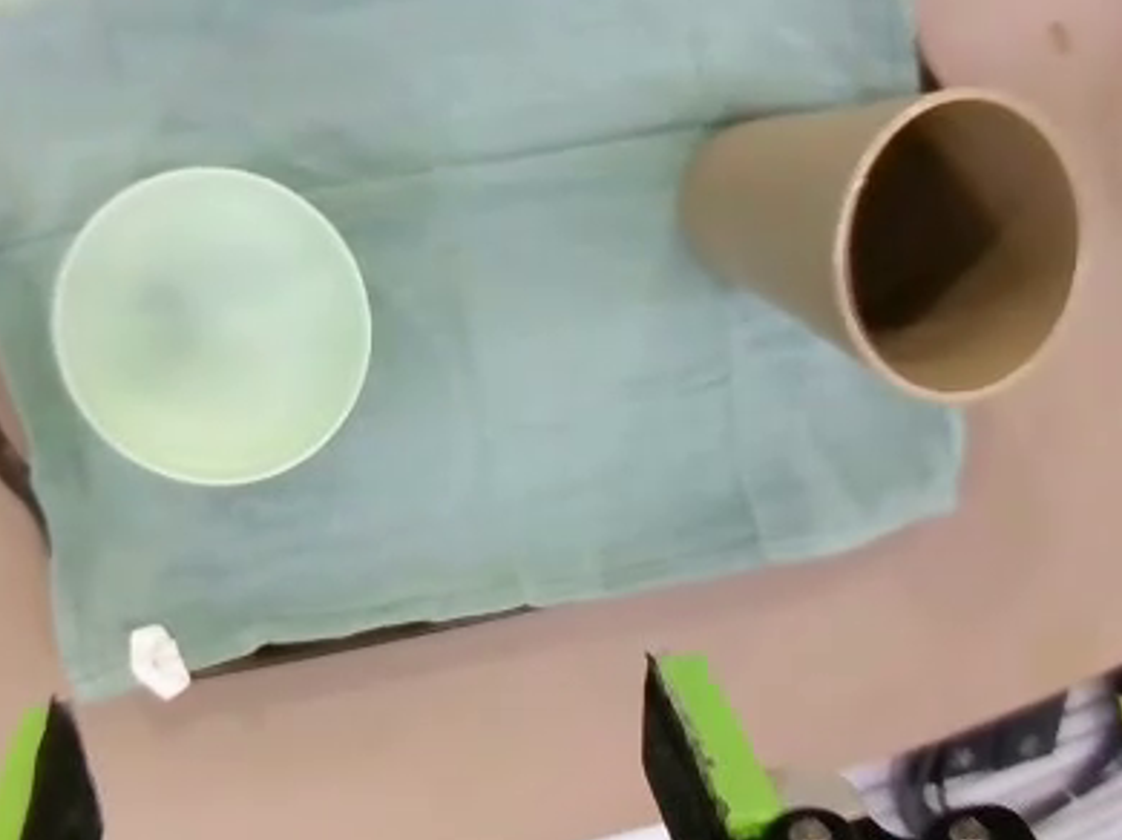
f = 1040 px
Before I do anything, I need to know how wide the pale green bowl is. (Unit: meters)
0.123 m.
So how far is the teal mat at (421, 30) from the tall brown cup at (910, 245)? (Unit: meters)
0.203 m.
